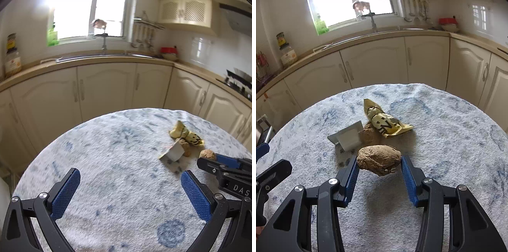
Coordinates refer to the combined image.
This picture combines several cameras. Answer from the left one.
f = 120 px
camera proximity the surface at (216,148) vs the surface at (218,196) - The surface at (218,196).
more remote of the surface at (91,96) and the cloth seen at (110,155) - The surface at (91,96).
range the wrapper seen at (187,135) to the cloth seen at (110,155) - 0.15 metres.
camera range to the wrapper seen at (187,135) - 0.23 metres.
